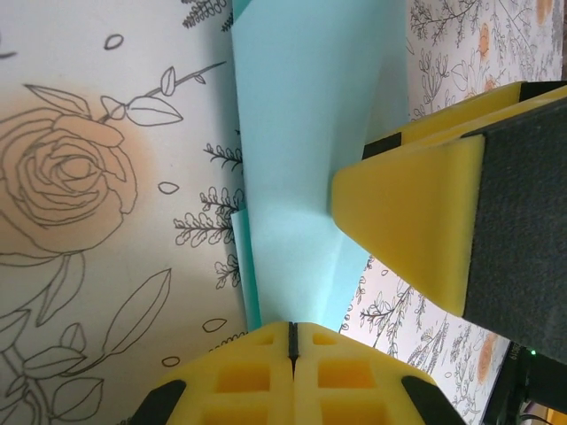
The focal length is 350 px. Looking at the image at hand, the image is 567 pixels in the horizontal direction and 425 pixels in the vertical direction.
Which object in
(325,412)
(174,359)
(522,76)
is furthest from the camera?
(522,76)

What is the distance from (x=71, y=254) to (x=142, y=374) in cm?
3.1

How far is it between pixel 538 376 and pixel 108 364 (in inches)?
16.42

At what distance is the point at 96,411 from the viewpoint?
69 mm

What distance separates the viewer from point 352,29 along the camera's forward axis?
0.304 feet

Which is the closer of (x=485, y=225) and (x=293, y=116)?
(x=485, y=225)

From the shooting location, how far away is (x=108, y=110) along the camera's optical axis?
0.066 meters

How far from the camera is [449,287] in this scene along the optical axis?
0.218ft

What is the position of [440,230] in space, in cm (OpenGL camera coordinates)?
(2.9, -0.3, -6.5)

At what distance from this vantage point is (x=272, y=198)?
8.8cm

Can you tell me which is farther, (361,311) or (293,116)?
(361,311)

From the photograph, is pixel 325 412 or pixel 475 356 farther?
pixel 475 356

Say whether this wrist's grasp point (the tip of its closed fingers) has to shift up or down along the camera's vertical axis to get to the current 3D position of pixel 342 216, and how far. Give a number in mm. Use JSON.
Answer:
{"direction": "up", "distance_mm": 33}

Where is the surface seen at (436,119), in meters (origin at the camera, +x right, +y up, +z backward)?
(0.050, 0.031, -0.115)

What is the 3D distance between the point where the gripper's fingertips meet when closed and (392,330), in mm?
85

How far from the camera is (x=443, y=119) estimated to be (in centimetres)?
11.4

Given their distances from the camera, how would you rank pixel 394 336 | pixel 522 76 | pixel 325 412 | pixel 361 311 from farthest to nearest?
pixel 522 76 → pixel 394 336 → pixel 361 311 → pixel 325 412

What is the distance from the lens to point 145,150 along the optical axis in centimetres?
7.2

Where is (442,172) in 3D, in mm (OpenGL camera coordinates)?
(29, 7, -63)

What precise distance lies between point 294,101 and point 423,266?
49mm

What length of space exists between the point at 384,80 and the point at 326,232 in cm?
7.5

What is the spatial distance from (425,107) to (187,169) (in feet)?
0.430

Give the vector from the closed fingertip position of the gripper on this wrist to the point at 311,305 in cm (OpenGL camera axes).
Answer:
(0.5, 0.8, -0.5)

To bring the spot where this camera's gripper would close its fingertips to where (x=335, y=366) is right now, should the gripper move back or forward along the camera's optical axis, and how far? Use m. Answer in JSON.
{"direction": "back", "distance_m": 0.022}

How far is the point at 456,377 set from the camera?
0.239 metres

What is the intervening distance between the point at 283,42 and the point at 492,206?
0.190ft

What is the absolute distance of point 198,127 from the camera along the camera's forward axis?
80 millimetres
